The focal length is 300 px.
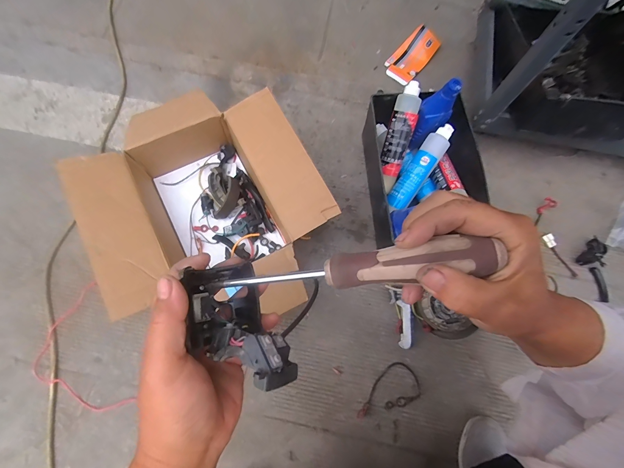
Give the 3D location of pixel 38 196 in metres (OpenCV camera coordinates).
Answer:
(-0.620, -0.086, 0.677)

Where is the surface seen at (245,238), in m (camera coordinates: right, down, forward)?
(-0.141, 0.009, 0.630)

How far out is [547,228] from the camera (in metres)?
0.70

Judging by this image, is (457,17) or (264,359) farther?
(457,17)

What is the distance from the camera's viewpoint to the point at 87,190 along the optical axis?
51.5cm

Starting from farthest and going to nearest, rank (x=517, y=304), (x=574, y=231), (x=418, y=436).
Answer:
(x=574, y=231), (x=418, y=436), (x=517, y=304)

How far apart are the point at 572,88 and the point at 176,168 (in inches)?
34.44

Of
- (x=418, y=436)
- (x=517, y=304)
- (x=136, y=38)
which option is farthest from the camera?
(x=136, y=38)

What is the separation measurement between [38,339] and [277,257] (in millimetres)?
528

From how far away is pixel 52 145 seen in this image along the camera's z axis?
71.8 cm

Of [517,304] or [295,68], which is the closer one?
[517,304]

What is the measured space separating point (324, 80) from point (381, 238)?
45.3cm

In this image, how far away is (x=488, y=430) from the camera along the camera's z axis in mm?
563

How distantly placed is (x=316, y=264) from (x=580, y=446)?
493mm

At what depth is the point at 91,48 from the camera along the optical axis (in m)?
0.81

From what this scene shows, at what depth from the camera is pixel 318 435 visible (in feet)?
1.85

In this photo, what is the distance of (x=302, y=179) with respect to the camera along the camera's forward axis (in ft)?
1.74

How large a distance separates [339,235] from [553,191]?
0.54 metres

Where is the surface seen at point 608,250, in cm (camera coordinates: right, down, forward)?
(68.4, 3.9, 69.0)

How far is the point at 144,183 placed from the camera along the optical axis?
614mm

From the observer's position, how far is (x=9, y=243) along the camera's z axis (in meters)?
0.65

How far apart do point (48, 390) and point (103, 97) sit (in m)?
0.68

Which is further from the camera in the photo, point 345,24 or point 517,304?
point 345,24
